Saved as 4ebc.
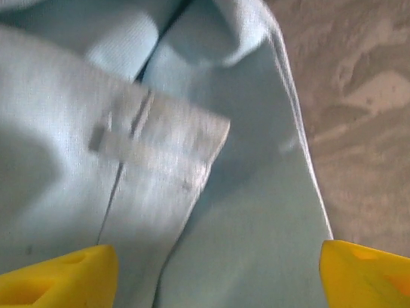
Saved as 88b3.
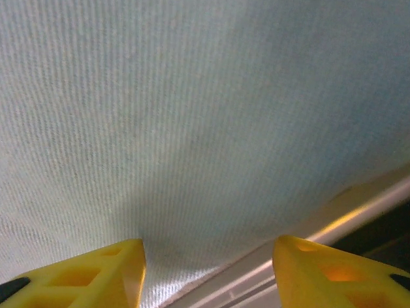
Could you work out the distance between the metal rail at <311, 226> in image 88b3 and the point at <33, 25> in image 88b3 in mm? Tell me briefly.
Estimated: 100 millimetres.
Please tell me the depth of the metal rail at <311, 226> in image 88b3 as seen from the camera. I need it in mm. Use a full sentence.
The metal rail at <311, 226> in image 88b3 sits about 93 millimetres away.
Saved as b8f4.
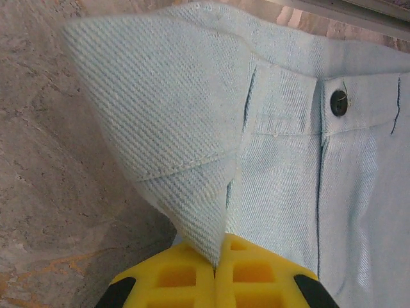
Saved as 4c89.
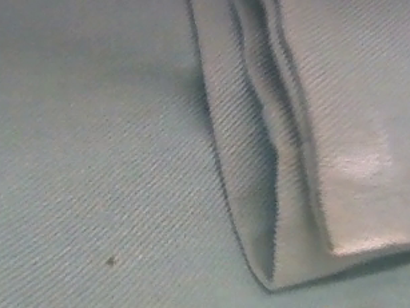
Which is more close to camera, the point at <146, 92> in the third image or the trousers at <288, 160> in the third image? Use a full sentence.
The point at <146, 92> in the third image is closer to the camera.
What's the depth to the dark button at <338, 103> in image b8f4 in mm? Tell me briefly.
That's 180 millimetres.
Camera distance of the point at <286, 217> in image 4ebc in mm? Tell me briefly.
Its depth is about 155 millimetres.
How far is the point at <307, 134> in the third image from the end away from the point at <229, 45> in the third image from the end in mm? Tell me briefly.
Close to 31 millimetres.
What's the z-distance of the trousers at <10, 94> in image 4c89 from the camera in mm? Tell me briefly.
Approximately 140 millimetres.
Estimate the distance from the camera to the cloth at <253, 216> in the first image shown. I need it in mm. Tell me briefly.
About 159 millimetres from the camera.
